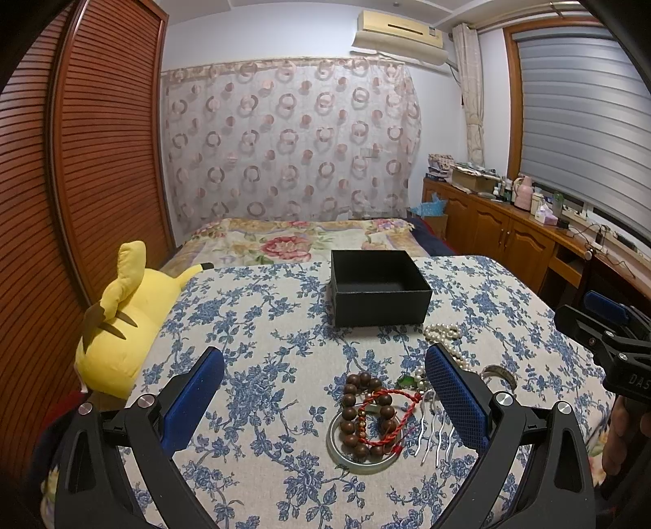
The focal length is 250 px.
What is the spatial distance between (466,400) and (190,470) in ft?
0.759

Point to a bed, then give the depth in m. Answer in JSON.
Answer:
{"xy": [301, 240], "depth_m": 1.321}

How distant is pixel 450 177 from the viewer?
1.851 m

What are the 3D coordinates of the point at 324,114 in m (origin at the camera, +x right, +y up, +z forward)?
(-0.005, 1.378, 1.805)

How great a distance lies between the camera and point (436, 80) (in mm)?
1688

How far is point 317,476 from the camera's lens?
163mm

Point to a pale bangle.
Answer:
(360, 464)

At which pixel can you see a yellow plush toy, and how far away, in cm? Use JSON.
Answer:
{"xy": [122, 322], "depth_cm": 43.3}

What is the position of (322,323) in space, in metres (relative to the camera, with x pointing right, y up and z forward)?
(-0.004, -0.064, 0.339)

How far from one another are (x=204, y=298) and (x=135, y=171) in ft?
2.963

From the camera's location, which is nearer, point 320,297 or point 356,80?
point 320,297

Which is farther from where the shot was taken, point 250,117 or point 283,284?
point 250,117

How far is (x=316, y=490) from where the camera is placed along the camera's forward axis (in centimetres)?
15.1

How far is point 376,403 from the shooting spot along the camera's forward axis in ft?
0.735

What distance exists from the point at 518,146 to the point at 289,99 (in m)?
1.944

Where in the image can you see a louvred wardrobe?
(81, 163)

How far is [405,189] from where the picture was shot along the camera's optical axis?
2.197m

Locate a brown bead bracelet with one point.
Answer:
[351,411]

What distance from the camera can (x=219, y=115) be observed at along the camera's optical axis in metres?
1.648

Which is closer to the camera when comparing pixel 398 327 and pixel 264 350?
pixel 264 350

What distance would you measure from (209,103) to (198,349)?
7.147ft

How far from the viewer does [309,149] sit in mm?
1944

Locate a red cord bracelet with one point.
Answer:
[387, 417]
